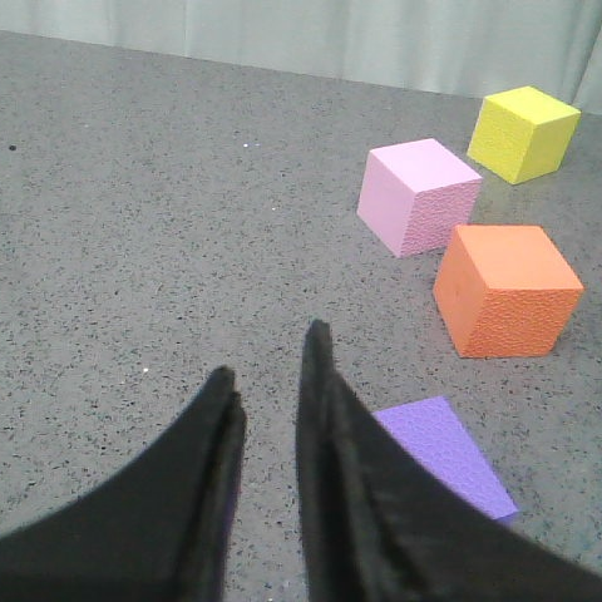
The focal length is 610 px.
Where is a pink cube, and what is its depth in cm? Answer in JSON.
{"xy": [420, 191], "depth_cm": 42.7}
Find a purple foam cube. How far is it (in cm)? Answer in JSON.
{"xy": [425, 427], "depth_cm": 27.6}
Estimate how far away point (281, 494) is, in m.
0.31
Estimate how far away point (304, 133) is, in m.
0.60
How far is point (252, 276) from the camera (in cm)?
43.4
